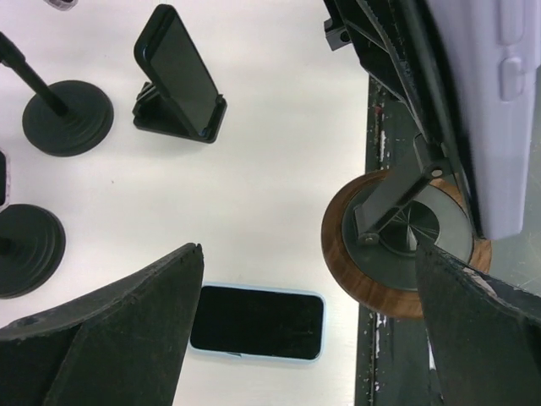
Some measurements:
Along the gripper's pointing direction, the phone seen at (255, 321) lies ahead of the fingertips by 7.7 cm.
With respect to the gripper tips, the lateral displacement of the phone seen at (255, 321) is 6.1 cm left.
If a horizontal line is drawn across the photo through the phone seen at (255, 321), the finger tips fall above it.
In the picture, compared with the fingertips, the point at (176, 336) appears lower.
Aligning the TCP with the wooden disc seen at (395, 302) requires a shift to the right.
